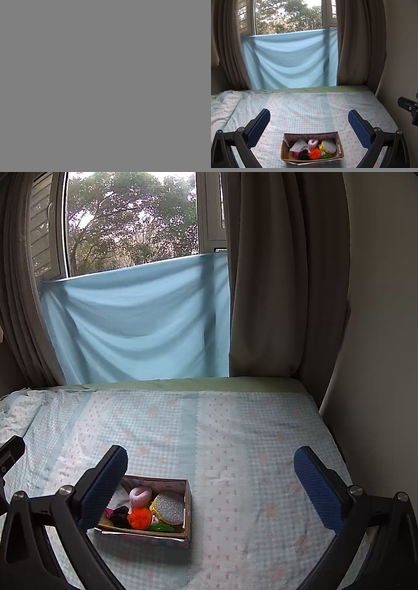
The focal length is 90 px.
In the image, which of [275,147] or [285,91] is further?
[285,91]

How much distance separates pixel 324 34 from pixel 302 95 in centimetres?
72.3

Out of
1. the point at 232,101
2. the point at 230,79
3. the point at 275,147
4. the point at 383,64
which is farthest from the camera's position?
the point at 230,79

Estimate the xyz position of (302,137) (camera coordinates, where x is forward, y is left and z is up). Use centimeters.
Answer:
(49.1, 6.9, -32.7)

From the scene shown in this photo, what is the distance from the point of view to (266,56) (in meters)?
1.040

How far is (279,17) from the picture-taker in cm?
84.4

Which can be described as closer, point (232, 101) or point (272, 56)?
point (232, 101)

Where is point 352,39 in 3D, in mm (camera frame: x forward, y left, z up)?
(786, -375, 438)

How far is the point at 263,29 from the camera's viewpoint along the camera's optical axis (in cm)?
88.5

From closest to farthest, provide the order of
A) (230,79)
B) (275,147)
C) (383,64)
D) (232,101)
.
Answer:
(275,147), (232,101), (383,64), (230,79)

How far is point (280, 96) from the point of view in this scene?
0.917 m

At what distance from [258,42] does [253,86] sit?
699 millimetres

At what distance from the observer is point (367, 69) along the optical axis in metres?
0.939

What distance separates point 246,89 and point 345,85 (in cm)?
134.5

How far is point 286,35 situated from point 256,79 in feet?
2.619

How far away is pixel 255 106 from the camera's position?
77.0 cm

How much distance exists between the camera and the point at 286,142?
0.459 meters

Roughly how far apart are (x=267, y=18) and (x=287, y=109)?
42.81 inches

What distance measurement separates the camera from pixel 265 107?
2.534ft

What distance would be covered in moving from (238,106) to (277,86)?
0.645m

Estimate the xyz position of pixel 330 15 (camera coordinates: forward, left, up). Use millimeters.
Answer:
(848, -194, 796)

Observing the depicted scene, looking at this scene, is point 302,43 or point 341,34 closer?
point 341,34

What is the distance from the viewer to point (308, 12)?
84.0cm
